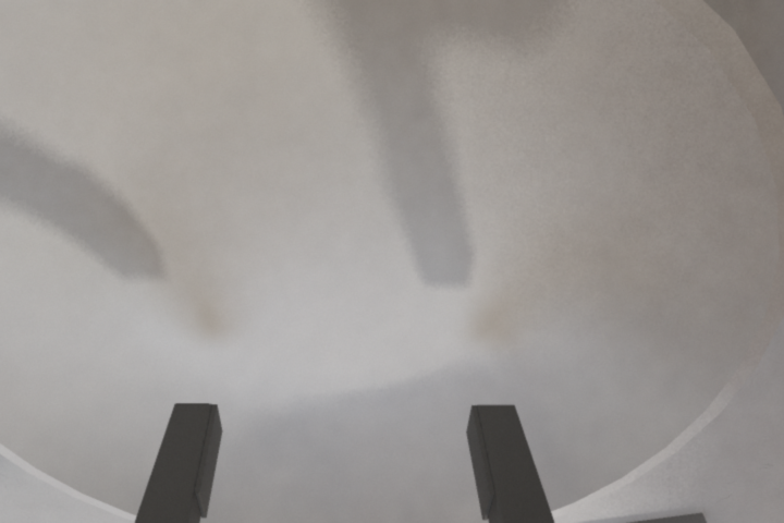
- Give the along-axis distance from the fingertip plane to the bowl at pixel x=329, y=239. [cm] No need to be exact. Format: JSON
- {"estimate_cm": 2}
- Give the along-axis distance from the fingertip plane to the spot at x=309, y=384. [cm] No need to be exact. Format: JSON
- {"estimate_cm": 2}
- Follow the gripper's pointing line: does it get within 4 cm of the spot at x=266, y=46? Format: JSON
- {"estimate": false}
